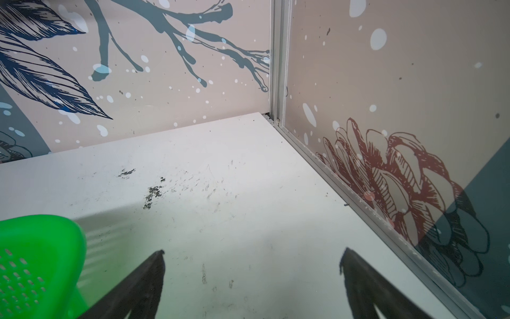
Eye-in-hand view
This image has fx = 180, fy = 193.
How far apart sideways are the gripper tips and the green basket at (43, 243), and in what direction in inches? Answer in JSON. Positive means right.
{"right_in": -6.6}
how much further does the gripper need to advance to be level with the green basket at (43, 243)
[inches] Answer in JSON.
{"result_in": 1.6}
